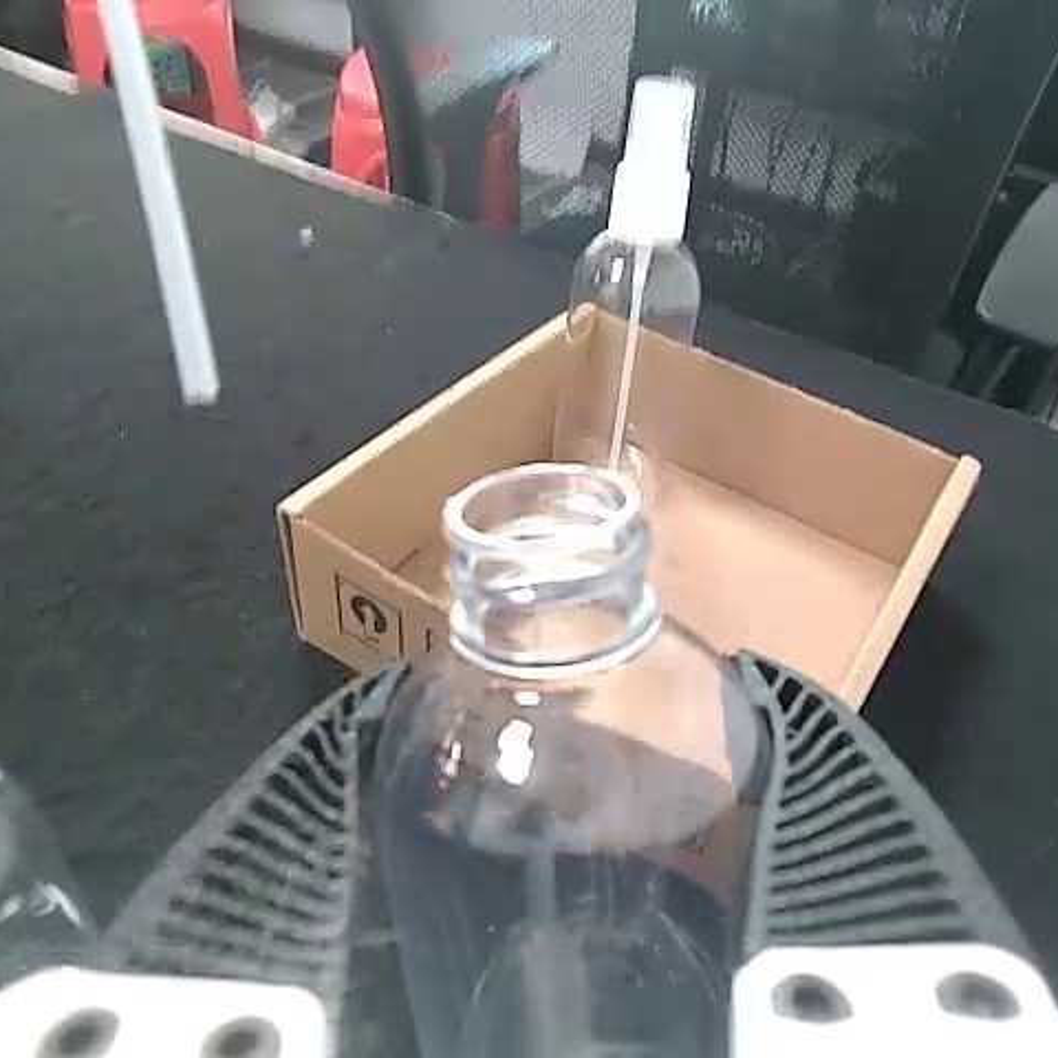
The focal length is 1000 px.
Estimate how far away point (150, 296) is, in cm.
44.3
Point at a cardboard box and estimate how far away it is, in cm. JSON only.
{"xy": [803, 523], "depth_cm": 36.6}
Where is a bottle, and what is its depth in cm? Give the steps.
Pixel: (569, 759)
Edges: (378, 761), (761, 761)
Size in the image = 761 - 378 = 383 px
True size ≈ 4.0 cm
Distance = focal length * true size / size in the image = 1000 * 4.0 / 383 = 10.4 cm
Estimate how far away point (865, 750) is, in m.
0.10
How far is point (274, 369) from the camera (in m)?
0.41
